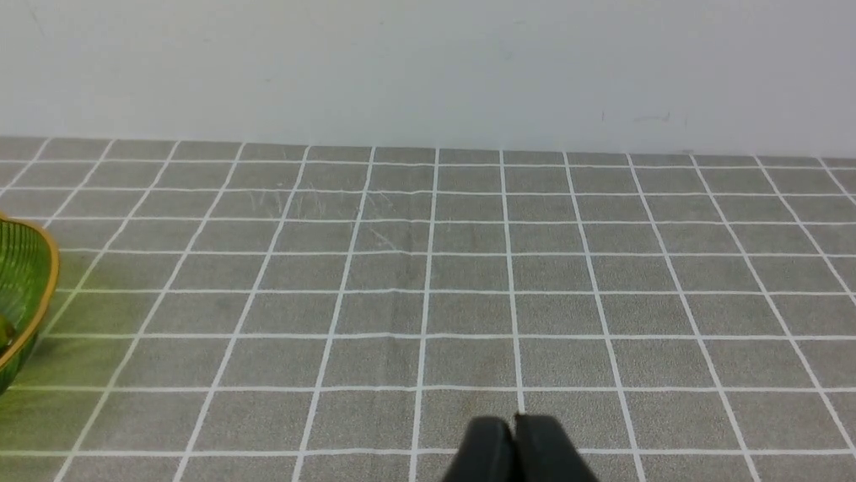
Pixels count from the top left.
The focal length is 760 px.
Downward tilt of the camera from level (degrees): 31
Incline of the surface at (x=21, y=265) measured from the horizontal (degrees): 60
